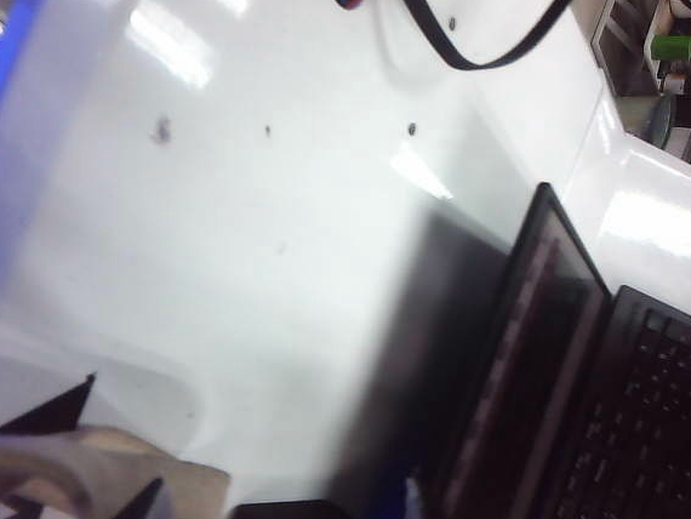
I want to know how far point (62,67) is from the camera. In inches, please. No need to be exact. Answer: 5 in
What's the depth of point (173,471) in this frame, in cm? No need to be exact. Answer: 19 cm
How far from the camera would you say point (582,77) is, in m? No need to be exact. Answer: 0.38 m
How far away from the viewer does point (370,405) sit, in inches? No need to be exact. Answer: 11 in
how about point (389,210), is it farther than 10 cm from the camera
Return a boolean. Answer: true
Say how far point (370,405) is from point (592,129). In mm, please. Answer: 281 mm
